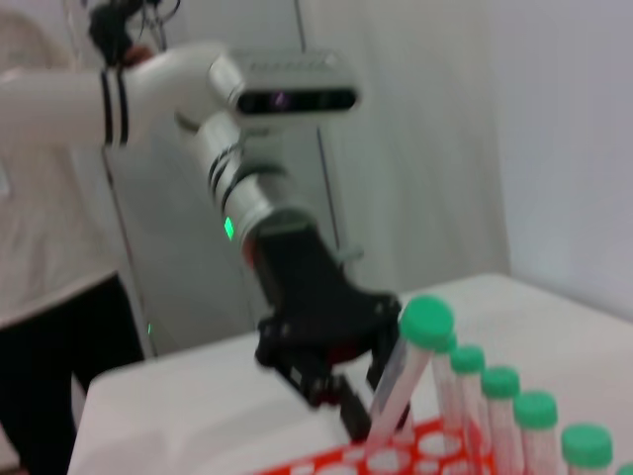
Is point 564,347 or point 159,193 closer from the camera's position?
point 564,347

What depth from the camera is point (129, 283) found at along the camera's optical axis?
83.73 inches

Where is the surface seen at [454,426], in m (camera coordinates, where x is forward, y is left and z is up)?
(0.406, -0.088, -0.126)

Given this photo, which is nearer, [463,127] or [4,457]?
[463,127]

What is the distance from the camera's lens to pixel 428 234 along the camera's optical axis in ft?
5.175

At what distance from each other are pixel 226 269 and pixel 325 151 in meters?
0.580

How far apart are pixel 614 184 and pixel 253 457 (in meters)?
0.504

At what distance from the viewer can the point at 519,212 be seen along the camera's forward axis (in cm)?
88.4

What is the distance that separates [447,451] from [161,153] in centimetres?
186.3

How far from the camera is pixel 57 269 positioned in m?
1.277

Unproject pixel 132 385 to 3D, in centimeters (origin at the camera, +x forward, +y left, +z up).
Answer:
(73.9, 23.4, -17.9)

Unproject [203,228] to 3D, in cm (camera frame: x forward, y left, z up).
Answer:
(218.3, 43.7, 4.1)

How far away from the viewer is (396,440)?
1.343 ft

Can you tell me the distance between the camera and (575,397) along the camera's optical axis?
0.554 meters

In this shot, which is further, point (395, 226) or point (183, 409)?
point (395, 226)

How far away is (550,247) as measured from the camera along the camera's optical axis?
2.728 feet

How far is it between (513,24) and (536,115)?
0.130m

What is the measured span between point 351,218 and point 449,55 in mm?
893

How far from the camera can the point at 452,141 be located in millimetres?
1367

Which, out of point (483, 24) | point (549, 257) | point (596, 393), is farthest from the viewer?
point (483, 24)

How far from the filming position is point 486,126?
4.038 ft

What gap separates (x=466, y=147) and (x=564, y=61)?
57.0 centimetres

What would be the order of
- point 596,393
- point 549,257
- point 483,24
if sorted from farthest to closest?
point 483,24 > point 549,257 > point 596,393
